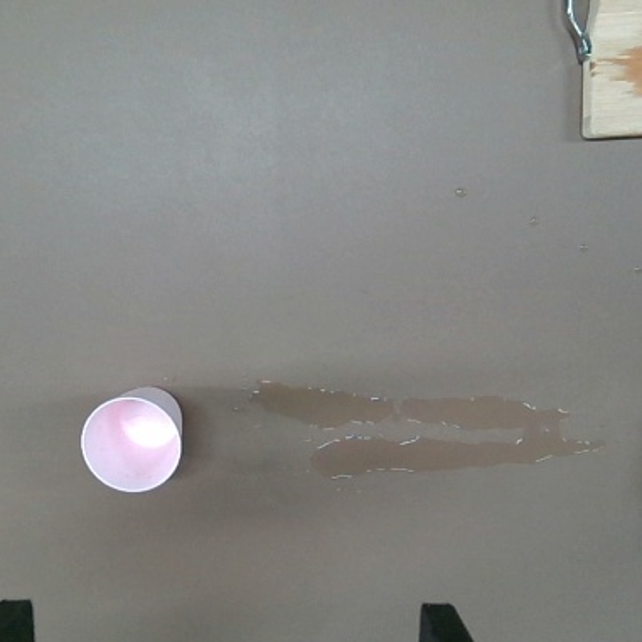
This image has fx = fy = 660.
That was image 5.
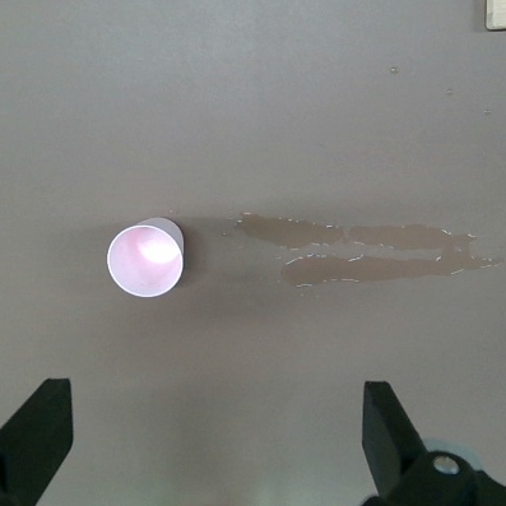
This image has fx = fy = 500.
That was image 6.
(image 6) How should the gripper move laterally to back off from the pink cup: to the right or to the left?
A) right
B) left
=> A
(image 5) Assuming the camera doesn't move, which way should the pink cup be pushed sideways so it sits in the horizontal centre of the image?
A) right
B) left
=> A
